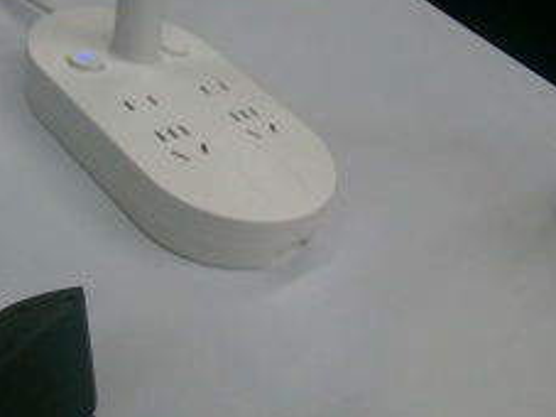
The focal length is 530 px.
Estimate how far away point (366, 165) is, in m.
0.33
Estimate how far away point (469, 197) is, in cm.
34.7
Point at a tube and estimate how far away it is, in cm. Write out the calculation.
Pixel: (138, 18)
Endpoints: (116, 15), (163, 20)
Apparent size = √((163 − 116)² + (20 − 15)²) = 47 px
Real size ≈ 2.1 cm
Distance from the camera = focal length × real size / apparent size = 530 × 2.1 / 47 = 23.7 cm
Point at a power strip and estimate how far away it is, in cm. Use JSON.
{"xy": [182, 133], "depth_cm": 23.9}
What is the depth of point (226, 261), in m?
0.23
